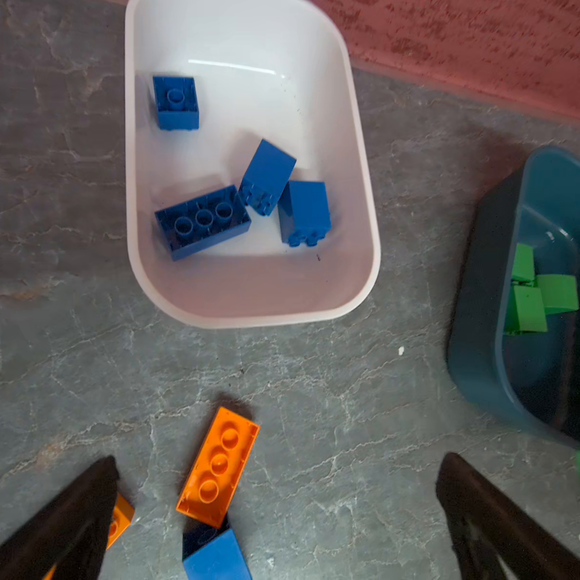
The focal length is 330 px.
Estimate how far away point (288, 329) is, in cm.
26.8
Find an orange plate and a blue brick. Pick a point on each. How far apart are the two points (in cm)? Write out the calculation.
Orange plate: pixel (224, 452), depth ~ 22.9 cm
Blue brick: pixel (202, 222), depth ~ 25.4 cm
Difference across the image ~ 15.7 cm
Depth difference = 25.4 - 22.9 = 2.5 cm
Straight-line distance = sqrt(difference across the image**2 + depth difference**2) = sqrt(15.7**2 + 2.5**2) = 15.9 cm
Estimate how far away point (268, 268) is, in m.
0.271
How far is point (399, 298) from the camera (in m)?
0.303
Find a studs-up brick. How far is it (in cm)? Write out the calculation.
Location: (302, 204)
Edge pixels: (279, 216), (329, 210)
Size in pixels = sqrt((329 - 279)**2 + (216 - 210)**2) = 50 px
Actual size ~ 4.0 cm
Distance from the camera = focal length * actual size / size in pixels = 330 * 4.0 / 50 = 26.4 cm
